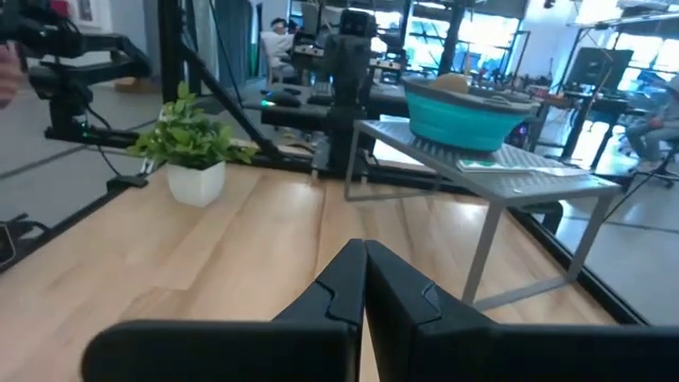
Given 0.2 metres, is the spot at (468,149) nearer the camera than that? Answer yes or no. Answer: no
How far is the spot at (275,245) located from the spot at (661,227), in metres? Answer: about 3.973 metres
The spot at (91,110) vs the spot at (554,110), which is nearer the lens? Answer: the spot at (91,110)
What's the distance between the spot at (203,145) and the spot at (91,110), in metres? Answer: about 0.435 metres
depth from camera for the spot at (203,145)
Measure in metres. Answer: about 0.497 metres
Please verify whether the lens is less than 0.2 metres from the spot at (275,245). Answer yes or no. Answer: no
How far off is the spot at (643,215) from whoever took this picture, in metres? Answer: about 3.265 metres
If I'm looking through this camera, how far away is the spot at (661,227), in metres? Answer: about 3.072 metres
